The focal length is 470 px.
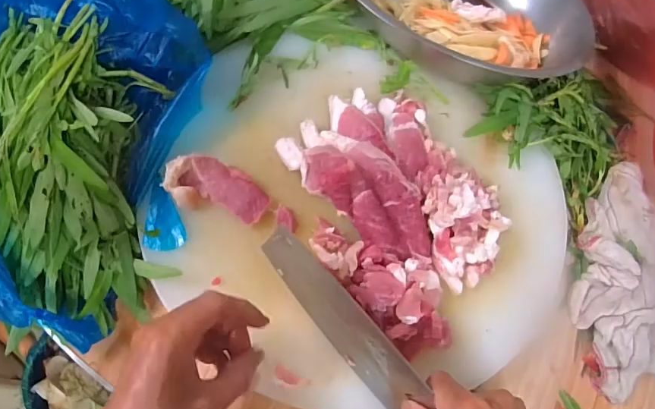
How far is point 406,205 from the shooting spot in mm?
404

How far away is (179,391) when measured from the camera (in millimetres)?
262

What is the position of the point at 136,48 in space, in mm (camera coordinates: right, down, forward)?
(-184, -161, 422)

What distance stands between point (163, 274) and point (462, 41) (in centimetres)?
38.5

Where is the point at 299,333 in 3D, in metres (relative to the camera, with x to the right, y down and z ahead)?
(-0.023, 0.108, 0.382)

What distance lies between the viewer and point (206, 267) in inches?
15.69

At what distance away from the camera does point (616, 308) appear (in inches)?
15.34

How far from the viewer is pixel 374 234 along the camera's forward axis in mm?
402

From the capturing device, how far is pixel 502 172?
1.480 ft

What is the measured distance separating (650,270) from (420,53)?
0.325 m

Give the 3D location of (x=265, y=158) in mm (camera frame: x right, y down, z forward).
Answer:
(-59, -44, 447)

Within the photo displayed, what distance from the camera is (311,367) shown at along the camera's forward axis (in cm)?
37.0

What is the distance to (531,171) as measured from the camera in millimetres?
454

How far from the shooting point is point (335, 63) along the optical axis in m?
0.494
